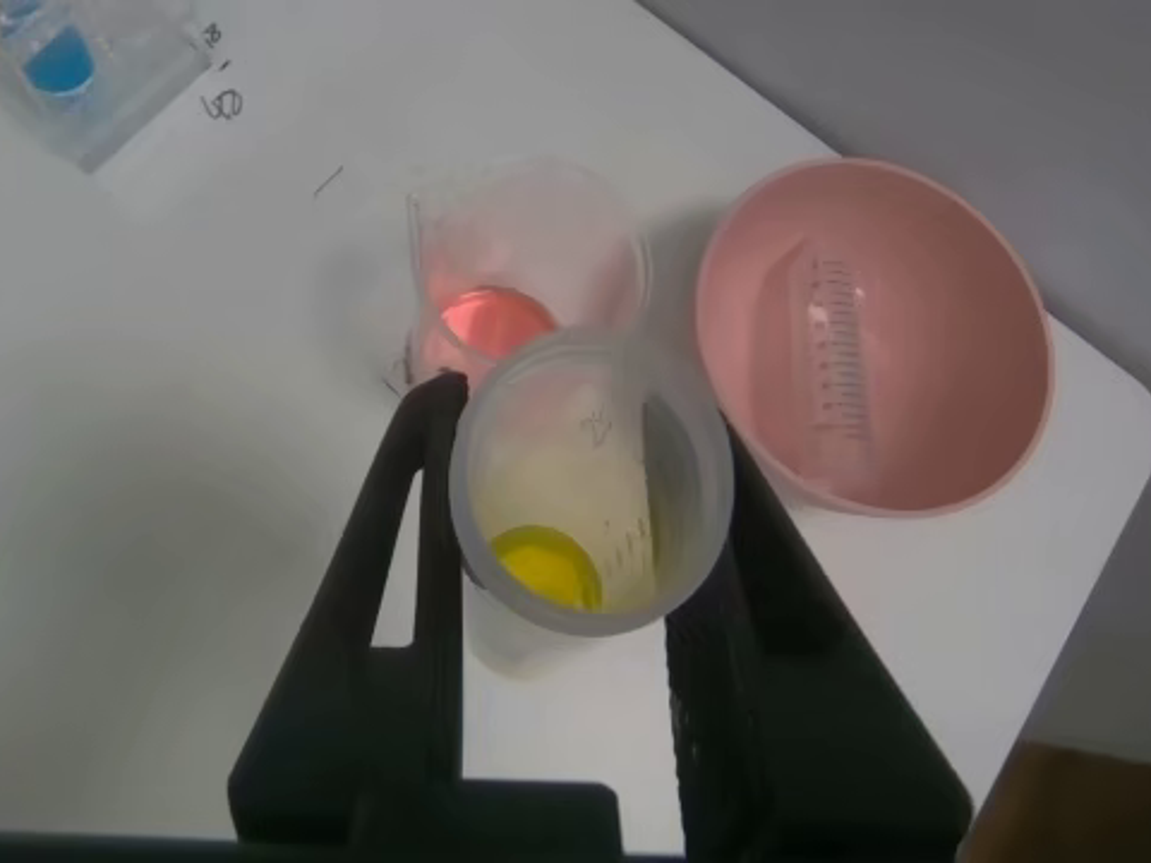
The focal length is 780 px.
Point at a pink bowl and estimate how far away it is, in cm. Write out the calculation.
Position in the image: (953, 315)
Opposite edges: (874, 161), (874, 514)
Size in the image = 514 - 161 = 353 px
Actual size ≈ 14.5 cm
Depth = focal length × actual size / size in the image = 780 × 14.5 / 353 = 32.0 cm
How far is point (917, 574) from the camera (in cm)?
35.8
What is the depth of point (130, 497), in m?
0.32
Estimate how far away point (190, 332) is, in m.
0.34
